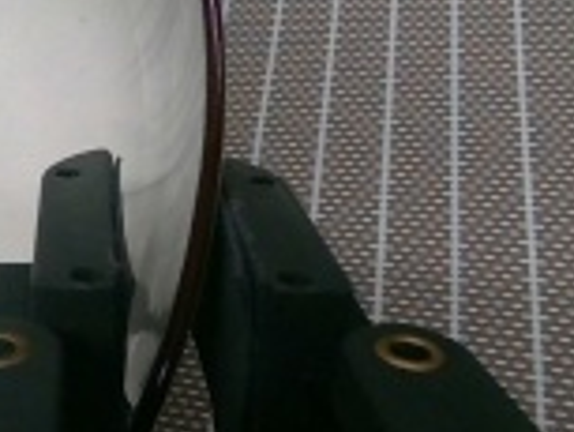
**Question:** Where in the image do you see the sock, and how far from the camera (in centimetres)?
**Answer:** no sock in view

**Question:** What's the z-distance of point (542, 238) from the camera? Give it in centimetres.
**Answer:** about 15.7cm

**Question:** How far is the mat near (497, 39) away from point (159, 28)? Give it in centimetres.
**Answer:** about 9.6cm

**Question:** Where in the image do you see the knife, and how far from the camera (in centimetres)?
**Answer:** not in view

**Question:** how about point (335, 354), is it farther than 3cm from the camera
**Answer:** yes

